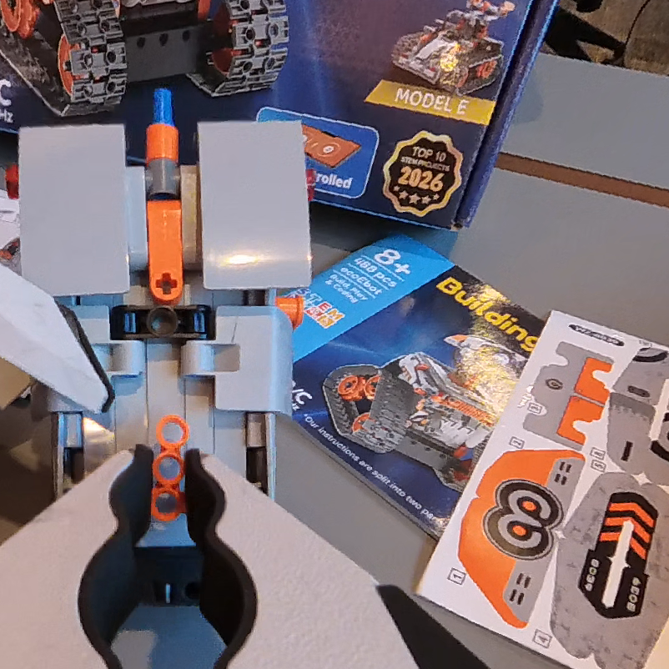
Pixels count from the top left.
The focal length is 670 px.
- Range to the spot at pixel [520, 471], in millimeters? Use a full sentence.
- The spot at pixel [520, 471] is at a depth of 248mm.
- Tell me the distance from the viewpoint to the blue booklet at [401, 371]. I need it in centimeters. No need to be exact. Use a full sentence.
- Seen from the camera, the blue booklet at [401, 371] lies at a depth of 28cm.
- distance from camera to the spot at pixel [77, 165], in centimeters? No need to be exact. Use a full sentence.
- The depth of the spot at pixel [77, 165] is 15cm.
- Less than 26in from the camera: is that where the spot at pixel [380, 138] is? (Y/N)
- Y
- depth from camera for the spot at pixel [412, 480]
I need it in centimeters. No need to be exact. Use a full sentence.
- The spot at pixel [412, 480] lies at roughly 24cm from the camera.
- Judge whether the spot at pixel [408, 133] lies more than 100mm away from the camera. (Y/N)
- Y
